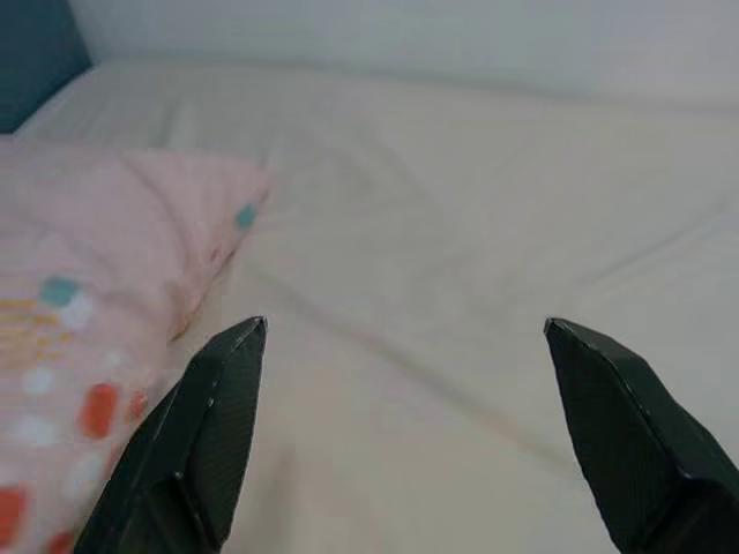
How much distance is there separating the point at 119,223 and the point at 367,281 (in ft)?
0.75

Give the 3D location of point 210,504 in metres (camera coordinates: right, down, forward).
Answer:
(-0.025, 0.037, 0.075)

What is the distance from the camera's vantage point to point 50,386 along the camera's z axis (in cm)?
29.6

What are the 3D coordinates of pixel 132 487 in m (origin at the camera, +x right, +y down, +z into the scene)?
(-0.032, 0.029, 0.064)

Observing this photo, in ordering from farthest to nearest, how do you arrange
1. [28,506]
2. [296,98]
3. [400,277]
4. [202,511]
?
[296,98]
[400,277]
[28,506]
[202,511]

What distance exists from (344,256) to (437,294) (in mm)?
106

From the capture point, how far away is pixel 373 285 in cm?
47.3

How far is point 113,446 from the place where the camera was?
0.32 m

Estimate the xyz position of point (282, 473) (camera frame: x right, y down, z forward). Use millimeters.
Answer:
(-64, 151, 352)

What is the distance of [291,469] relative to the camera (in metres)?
0.35

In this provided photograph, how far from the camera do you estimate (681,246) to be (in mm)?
544

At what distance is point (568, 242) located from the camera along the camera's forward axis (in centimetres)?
53.7

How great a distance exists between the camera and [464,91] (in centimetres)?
80.3

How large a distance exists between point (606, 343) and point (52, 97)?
897 millimetres

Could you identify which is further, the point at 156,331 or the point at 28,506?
the point at 156,331

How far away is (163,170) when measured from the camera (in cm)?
44.0

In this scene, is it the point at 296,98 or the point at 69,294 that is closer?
the point at 69,294

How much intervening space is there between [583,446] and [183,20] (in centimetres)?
91.2

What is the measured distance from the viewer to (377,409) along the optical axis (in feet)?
1.26

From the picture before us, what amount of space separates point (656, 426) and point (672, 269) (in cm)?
53.1

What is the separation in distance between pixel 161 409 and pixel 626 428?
0.252ft

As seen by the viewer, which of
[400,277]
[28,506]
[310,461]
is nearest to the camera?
[28,506]

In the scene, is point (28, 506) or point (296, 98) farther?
point (296, 98)
